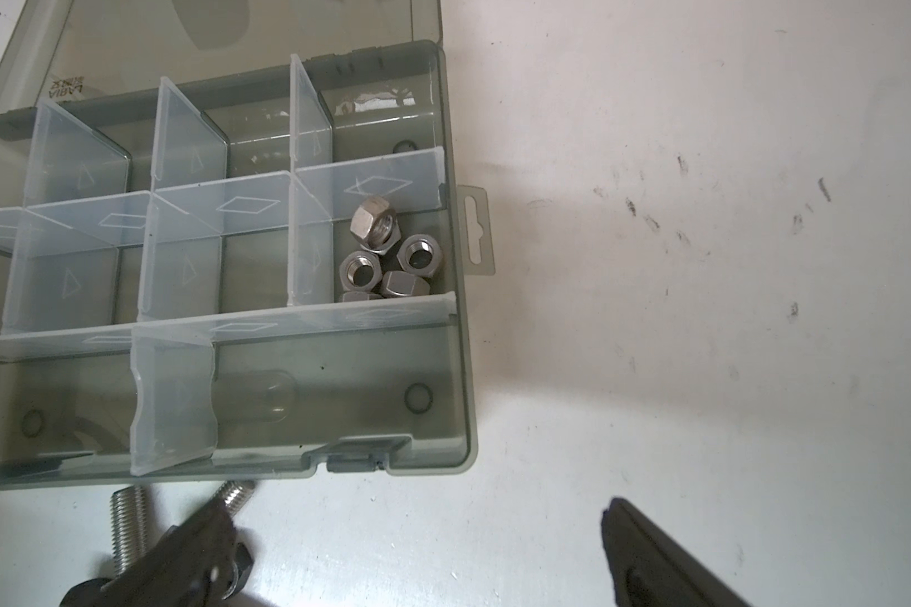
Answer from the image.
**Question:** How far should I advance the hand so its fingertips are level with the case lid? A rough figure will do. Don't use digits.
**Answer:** thirty centimetres

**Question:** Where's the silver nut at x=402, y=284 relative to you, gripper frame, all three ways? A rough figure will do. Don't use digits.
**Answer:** left: zero centimetres / up: one centimetre / forward: twelve centimetres

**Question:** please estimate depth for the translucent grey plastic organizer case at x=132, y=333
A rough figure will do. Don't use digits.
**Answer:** seventeen centimetres

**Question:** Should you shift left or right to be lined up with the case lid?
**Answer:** left

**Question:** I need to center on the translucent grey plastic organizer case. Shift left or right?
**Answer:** left

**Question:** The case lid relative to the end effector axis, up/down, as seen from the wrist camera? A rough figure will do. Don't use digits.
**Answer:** up: fourteen centimetres

